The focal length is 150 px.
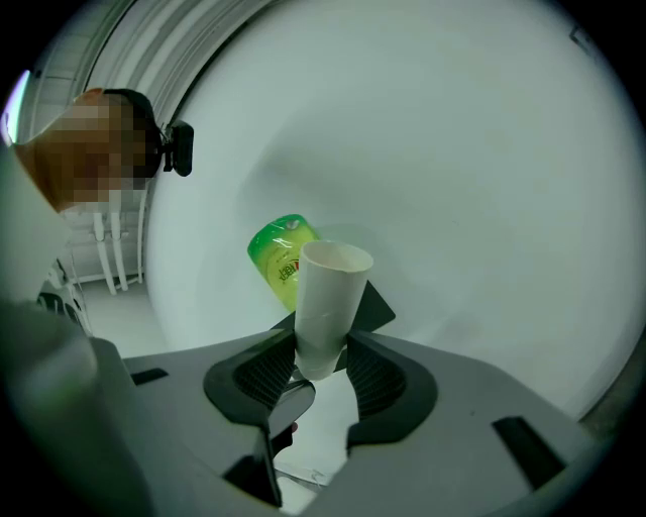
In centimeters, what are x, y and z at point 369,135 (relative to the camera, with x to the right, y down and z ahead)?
(7.9, -17.8, 18.9)

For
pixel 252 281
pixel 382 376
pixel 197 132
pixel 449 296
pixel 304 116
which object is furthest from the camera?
pixel 197 132

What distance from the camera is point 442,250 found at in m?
0.166

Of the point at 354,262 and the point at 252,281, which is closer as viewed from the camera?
the point at 354,262

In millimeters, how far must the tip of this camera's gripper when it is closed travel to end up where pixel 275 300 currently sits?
204

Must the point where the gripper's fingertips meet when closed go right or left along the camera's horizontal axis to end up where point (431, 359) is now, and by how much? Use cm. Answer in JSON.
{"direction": "right", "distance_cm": 5.9}

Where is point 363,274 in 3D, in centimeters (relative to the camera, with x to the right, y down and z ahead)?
(2.5, 1.1, 8.1)

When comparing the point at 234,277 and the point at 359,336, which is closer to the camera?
the point at 359,336

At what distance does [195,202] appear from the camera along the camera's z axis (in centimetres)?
39.9

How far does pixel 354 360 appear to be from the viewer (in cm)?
9.0

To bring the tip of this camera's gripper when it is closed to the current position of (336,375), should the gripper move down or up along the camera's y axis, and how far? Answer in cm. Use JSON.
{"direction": "down", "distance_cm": 18.6}

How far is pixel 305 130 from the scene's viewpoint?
23.1 cm

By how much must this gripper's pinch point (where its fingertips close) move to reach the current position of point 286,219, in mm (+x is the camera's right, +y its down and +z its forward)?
(-31, -94, 71)

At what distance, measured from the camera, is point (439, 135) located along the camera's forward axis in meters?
0.146

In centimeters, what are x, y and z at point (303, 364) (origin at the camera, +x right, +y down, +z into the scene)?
(-1.1, 8.8, 10.4)

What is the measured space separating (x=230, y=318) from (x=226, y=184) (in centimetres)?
35.6

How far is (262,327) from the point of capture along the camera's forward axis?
0.315m

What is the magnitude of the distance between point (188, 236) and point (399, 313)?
2.084ft

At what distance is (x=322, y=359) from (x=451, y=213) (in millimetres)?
224

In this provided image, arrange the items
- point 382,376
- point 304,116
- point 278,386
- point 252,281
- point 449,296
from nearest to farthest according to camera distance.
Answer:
point 382,376, point 278,386, point 449,296, point 304,116, point 252,281

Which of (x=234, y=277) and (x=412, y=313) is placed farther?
(x=234, y=277)

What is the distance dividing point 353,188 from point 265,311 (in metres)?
0.292

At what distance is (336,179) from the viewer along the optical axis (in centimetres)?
21.8

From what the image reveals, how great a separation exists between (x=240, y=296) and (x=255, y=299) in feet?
0.176

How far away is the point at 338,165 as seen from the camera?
21.4cm

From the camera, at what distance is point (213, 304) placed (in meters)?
0.398

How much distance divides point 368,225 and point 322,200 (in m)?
0.082
